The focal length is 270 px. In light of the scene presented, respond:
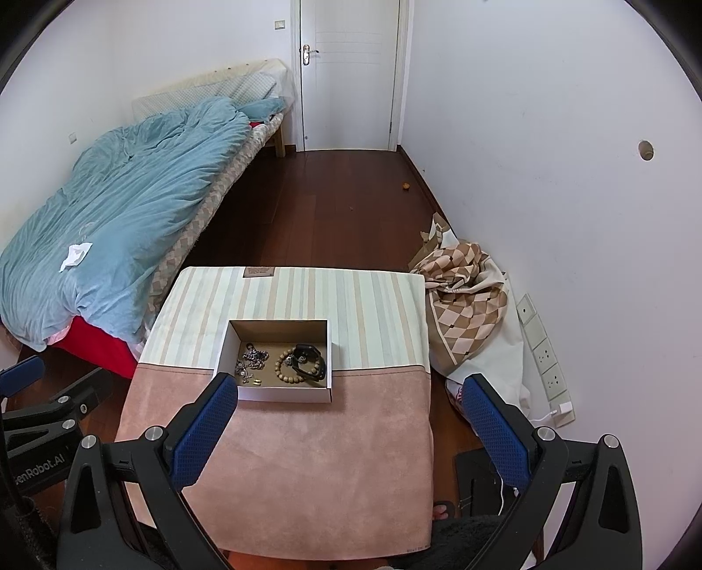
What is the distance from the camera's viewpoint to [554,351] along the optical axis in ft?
2.009

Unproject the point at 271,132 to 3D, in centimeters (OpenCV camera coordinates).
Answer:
(-52.2, -111.5, 151.6)

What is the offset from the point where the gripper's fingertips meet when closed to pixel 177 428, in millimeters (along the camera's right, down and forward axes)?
(-58, 6, -61)

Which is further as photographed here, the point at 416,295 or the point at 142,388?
the point at 416,295

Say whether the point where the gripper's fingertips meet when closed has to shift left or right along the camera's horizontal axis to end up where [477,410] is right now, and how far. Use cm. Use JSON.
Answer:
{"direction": "right", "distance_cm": 5.0}

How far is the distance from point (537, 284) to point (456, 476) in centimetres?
66.1

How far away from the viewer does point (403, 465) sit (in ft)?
1.158

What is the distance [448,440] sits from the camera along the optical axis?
760 mm

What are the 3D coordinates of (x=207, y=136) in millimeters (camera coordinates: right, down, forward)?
(-702, -804, 1028)

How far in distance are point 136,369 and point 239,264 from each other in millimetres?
896

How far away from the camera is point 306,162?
6.785 ft

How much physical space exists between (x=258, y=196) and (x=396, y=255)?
1.033m

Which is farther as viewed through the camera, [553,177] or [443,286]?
[443,286]

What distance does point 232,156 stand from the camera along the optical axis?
1.018m

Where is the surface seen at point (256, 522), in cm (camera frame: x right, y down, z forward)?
(-13.9, 33.3, 28.2)

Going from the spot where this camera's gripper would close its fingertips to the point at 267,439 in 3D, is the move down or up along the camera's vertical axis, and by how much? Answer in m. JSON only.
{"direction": "down", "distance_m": 0.186}

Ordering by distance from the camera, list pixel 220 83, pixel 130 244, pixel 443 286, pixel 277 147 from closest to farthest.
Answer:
pixel 130 244 < pixel 443 286 < pixel 220 83 < pixel 277 147

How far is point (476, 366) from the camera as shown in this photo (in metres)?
0.761

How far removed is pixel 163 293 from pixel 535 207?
3.738 ft

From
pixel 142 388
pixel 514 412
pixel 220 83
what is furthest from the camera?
pixel 220 83

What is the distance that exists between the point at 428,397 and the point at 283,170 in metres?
2.045

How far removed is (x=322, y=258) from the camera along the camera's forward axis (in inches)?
51.02

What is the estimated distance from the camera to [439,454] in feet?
2.401

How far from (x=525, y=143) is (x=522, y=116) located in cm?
10.0

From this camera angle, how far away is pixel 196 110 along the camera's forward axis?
4.364 ft

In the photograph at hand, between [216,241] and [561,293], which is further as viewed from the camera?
[216,241]

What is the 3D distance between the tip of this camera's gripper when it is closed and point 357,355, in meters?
0.355
